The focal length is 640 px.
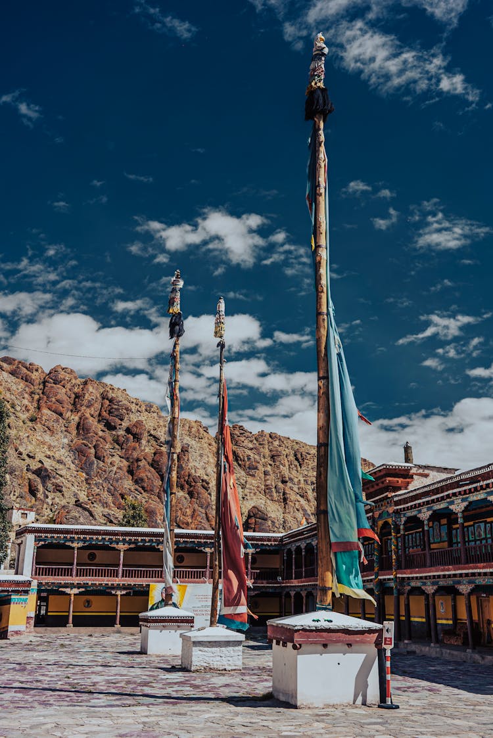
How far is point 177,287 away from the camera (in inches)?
864

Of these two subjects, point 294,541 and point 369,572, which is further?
point 294,541

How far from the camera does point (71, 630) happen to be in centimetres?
3466

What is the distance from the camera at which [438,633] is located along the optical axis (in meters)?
24.0

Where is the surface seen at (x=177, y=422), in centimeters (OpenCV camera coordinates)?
(-223, 173, 2047)

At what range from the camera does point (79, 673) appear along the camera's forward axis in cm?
1460

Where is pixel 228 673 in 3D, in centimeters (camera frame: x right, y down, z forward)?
(-40, 680, 1420)

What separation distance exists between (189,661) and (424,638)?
1655cm

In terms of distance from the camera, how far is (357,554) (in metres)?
9.52

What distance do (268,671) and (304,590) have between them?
69.2ft

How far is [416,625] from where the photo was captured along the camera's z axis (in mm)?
28719

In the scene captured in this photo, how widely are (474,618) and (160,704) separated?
18.3 meters

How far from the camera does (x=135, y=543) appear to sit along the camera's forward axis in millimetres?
37125

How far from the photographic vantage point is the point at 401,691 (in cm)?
1219

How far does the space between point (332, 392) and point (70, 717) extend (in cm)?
586

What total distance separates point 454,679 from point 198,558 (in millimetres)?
27947

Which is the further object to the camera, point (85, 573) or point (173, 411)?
point (85, 573)

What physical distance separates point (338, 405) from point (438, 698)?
231 inches

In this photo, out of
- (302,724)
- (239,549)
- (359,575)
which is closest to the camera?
(302,724)

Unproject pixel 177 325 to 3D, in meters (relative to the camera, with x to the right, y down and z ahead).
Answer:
(-2.31, -1.46, 21.42)

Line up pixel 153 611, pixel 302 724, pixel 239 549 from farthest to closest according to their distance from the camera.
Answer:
pixel 153 611, pixel 239 549, pixel 302 724

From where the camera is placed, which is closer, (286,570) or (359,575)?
(359,575)

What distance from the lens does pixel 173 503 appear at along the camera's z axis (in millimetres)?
19734
